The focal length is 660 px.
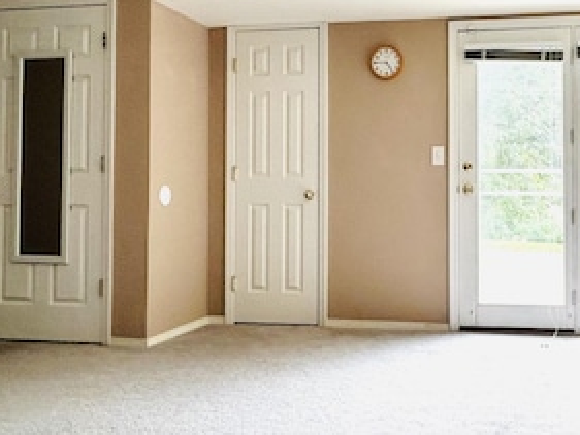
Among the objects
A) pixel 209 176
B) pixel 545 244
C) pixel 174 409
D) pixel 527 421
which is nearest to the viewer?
pixel 527 421

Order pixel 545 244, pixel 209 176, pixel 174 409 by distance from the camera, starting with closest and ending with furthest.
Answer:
1. pixel 174 409
2. pixel 545 244
3. pixel 209 176

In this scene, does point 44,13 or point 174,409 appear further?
point 44,13

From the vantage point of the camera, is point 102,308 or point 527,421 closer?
point 527,421

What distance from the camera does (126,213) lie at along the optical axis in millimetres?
4371

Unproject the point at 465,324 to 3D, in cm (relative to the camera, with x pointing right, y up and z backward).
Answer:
(119, -73, -438)

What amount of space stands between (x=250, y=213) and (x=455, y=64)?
1.78 metres

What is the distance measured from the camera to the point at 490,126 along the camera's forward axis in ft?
14.0

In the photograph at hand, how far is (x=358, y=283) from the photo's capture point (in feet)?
15.1

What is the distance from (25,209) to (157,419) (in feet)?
7.27

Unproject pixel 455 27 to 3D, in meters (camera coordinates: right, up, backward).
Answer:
(1.11, 1.28, -4.28)

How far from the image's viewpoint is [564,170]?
407cm

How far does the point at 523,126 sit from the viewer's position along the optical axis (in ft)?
13.7

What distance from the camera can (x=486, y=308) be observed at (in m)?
4.33

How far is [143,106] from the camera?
14.2 feet

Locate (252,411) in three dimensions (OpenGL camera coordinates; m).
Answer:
(-0.13, -0.81, -2.97)

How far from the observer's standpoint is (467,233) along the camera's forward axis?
4.33 metres

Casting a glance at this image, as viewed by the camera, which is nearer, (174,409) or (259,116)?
(174,409)

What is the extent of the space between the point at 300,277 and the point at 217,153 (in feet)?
3.52

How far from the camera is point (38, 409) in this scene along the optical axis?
3.20 meters

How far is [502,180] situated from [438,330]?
1096 mm

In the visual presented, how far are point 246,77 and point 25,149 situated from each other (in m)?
1.45

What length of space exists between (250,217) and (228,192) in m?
0.24
